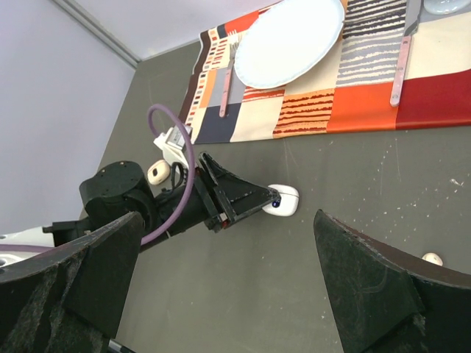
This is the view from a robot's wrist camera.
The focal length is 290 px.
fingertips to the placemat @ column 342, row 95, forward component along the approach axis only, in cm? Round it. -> 30 centimetres
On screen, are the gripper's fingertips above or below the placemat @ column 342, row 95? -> below
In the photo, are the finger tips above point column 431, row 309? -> yes
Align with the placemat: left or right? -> right
